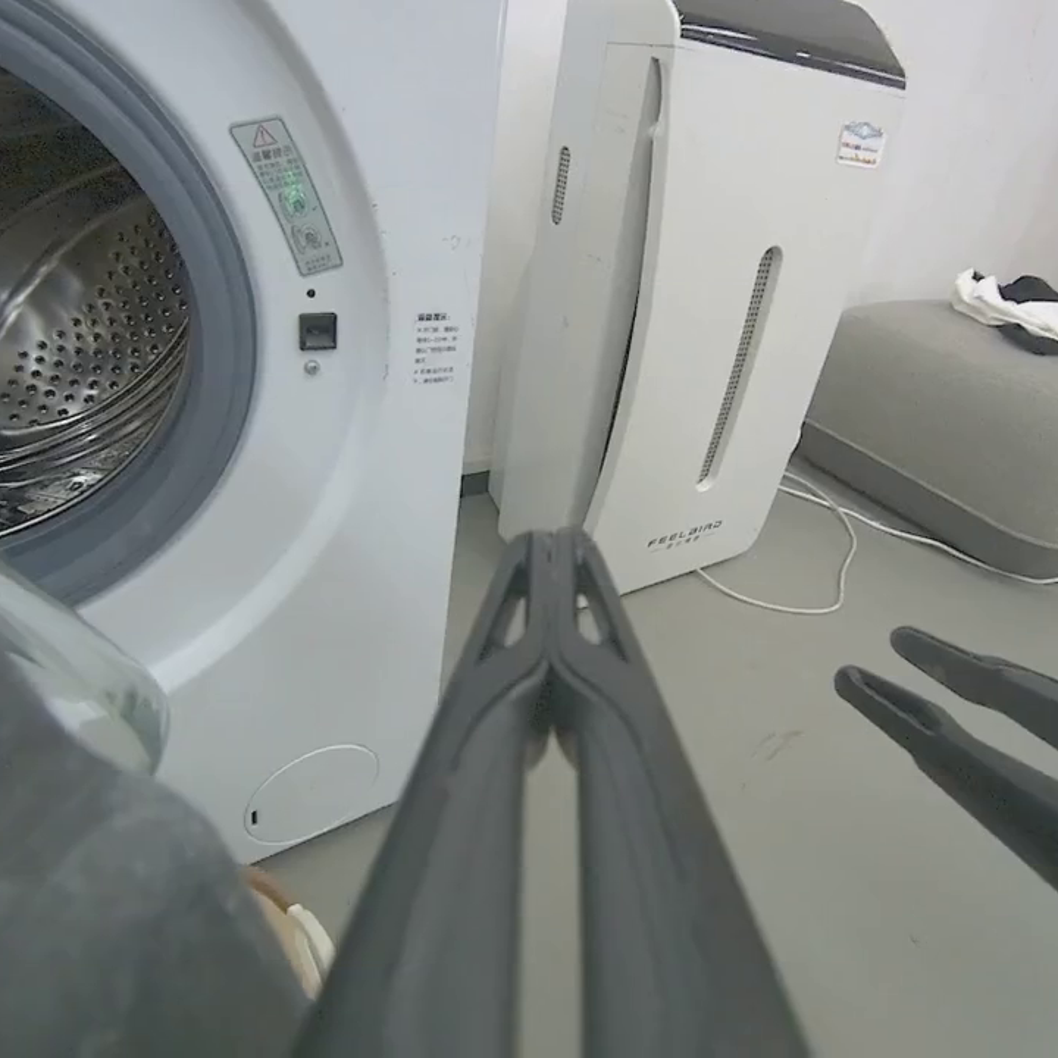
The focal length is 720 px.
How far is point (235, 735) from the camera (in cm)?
51.4
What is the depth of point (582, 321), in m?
0.819
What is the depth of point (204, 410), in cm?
40.6
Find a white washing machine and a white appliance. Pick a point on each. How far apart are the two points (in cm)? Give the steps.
White washing machine: pixel (93, 218), depth ≈ 63.0 cm
White appliance: pixel (726, 105), depth ≈ 67.9 cm
Difference in the image plane ≈ 58.8 cm
Depth difference = 67.9 - 63.0 = 4.9 cm
Straight-line distance = √(difference in the image plane² + depth difference²) = √(58.8² + 4.9²) = 59.0 cm
